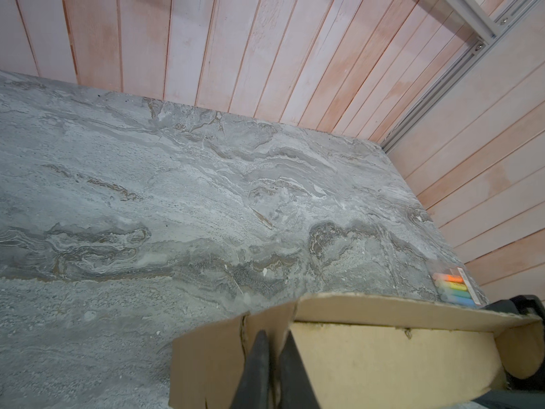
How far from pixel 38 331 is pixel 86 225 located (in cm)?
11.3

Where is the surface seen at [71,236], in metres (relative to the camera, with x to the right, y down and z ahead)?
(-0.241, 0.036, 0.274)

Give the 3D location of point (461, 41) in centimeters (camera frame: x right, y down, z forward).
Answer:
(52.6, -42.5, 64.8)

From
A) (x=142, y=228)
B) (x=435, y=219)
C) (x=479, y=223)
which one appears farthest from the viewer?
(x=435, y=219)

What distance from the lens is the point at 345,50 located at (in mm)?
552

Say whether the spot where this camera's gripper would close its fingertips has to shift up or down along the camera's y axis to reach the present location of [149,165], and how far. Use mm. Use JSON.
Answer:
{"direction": "up", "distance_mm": 112}

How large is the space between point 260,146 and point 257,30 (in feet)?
0.679

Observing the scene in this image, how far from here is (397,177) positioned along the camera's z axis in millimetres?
761

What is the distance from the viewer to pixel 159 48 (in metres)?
0.419

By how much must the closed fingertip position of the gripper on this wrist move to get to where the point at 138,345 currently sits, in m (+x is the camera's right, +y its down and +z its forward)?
(-0.144, 0.089, 0.152)

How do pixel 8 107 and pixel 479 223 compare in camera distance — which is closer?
pixel 8 107

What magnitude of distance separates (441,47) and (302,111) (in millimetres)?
418

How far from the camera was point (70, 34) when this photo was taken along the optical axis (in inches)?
14.35

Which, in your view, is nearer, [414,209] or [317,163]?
[317,163]

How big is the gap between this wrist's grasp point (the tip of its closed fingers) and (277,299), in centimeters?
26.1

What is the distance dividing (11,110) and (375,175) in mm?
783

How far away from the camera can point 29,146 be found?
0.313 meters

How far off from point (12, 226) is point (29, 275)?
61 mm

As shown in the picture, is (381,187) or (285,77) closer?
(285,77)

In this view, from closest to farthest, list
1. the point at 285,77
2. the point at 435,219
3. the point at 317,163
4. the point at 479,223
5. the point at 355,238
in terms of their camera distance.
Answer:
1. the point at 355,238
2. the point at 285,77
3. the point at 317,163
4. the point at 479,223
5. the point at 435,219

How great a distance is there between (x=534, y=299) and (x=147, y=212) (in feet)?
1.518

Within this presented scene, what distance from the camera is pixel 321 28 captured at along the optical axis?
49.5cm

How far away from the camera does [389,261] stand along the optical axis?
502mm

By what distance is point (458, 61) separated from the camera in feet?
2.262

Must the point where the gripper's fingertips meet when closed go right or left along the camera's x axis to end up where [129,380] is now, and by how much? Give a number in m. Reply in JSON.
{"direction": "left", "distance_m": 0.143}

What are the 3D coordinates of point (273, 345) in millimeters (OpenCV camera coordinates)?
(0, 48, 82)

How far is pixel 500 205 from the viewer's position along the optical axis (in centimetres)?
63.1
